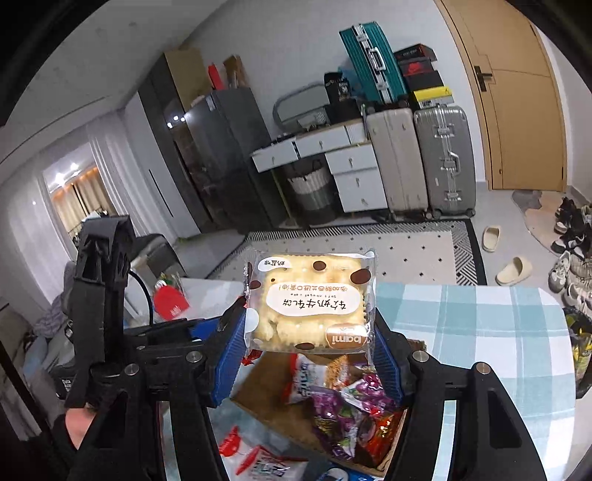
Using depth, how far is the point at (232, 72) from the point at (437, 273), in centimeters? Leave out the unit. 281.9
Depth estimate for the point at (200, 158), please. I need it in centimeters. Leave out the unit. 229.8
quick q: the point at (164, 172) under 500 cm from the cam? Yep
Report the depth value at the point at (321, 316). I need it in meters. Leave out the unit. 0.120
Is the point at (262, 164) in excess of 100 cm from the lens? Yep
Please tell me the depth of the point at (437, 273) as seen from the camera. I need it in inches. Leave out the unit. 45.2
